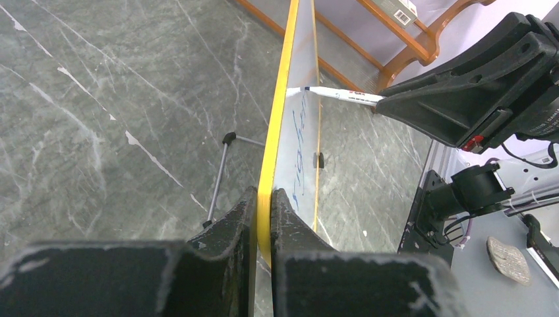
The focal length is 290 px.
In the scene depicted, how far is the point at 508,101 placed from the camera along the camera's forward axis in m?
0.215

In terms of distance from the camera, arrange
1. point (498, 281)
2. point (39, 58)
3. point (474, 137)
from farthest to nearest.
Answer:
point (498, 281), point (39, 58), point (474, 137)

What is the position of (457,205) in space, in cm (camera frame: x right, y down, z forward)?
(34.9, 8.7, 54.9)

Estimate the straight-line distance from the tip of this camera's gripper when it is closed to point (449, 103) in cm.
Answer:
18.9

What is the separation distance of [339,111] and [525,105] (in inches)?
15.56

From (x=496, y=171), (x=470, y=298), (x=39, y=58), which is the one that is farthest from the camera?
(x=470, y=298)

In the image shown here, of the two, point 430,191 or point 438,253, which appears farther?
point 430,191

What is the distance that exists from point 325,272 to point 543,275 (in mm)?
1029

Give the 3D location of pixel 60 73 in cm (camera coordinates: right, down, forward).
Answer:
(-26.6, -10.6, 34.3)

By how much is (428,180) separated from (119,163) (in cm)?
61.5

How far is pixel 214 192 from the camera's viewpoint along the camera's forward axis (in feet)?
1.226

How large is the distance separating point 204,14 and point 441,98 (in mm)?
452

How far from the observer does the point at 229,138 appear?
42.2 centimetres

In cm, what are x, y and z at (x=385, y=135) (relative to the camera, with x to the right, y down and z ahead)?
(24.8, -5.8, 65.6)

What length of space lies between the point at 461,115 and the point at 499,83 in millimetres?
38

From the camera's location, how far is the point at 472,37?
648 millimetres

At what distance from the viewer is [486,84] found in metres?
0.217

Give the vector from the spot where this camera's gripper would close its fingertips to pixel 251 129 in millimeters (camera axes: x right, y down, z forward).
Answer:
(-38, -66, 308)

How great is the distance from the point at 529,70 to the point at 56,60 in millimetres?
478

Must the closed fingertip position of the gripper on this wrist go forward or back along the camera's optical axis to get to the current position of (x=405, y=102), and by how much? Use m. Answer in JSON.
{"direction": "forward", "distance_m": 0.103}

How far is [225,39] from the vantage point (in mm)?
522

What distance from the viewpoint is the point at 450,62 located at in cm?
24.7

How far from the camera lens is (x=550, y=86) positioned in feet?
0.638

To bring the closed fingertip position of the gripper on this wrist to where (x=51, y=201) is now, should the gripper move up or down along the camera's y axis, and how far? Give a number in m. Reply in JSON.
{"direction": "down", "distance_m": 0.024}

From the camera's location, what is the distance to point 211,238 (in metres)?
0.080

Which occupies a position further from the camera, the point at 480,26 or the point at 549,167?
the point at 480,26
